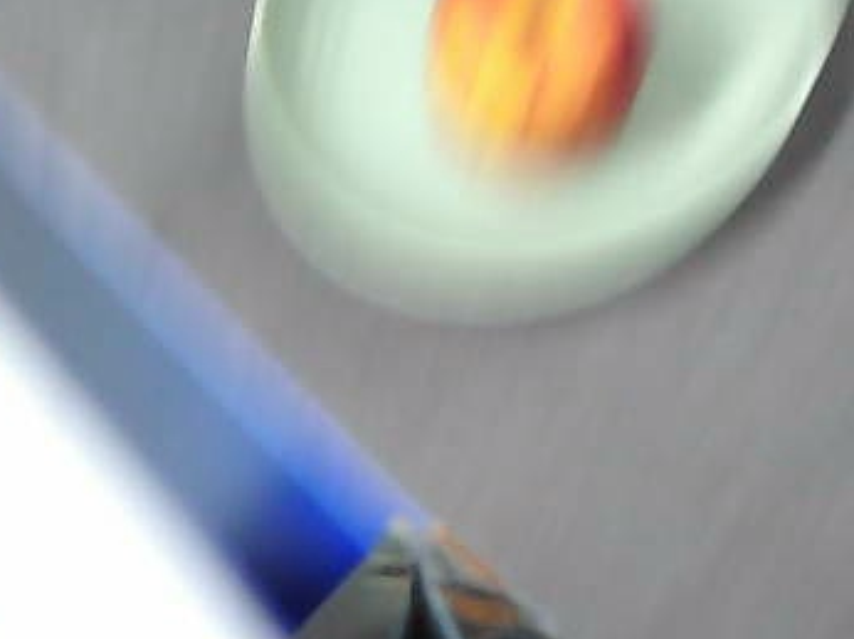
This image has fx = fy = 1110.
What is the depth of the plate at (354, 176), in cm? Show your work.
Actual span ≈ 21.0 cm
Edge pixels: (248, 40), (835, 40)
Span in the image = 835 − 248 = 587 px
Depth = focal length × actual span ÷ span in the image = 1110 × 21.0 ÷ 587 = 39.7 cm
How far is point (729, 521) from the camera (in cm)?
33.1
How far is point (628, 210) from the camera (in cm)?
36.6
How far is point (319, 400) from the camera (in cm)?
37.6
